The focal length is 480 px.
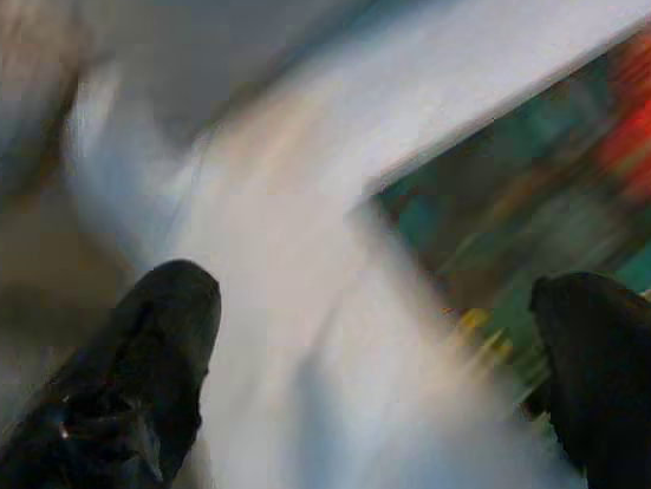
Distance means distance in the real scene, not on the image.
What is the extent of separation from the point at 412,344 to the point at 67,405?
13.5 centimetres

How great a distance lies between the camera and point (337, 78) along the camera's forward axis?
9.94 inches

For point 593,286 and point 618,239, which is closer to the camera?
point 593,286

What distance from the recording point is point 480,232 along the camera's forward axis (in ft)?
0.594

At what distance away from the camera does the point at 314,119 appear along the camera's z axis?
24.5cm

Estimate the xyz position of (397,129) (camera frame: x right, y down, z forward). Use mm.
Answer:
(34, -54, 224)

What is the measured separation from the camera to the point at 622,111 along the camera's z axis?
0.185 metres

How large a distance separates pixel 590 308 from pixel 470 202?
112 millimetres

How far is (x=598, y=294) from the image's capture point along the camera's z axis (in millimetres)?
81

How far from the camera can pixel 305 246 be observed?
0.703 feet

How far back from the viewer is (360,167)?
221mm

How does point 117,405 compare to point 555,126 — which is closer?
point 117,405

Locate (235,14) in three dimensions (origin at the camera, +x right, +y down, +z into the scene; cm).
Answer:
(-4.1, -10.6, 22.3)

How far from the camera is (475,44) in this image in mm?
234

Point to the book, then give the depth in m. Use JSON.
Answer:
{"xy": [579, 204], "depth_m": 0.173}

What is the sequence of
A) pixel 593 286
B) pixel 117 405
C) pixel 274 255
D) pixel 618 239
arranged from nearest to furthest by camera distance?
pixel 117 405 < pixel 593 286 < pixel 618 239 < pixel 274 255

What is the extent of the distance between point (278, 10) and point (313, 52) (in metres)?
0.039

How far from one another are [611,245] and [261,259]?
0.143 m
